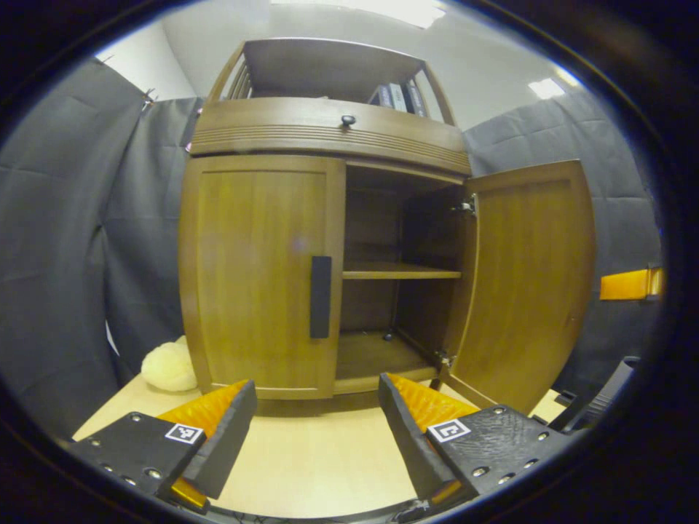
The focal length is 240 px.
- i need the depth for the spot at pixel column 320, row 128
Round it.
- 14 in.
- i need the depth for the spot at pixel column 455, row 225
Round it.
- 21 in.
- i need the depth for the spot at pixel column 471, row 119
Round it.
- 40 in.
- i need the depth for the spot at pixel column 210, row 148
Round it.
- 12 in.
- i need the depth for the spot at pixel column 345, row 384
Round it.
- 18 in.
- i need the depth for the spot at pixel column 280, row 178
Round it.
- 14 in.
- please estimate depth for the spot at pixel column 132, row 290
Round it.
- 25 in.
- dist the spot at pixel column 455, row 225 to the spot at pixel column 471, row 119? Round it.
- 45 in.
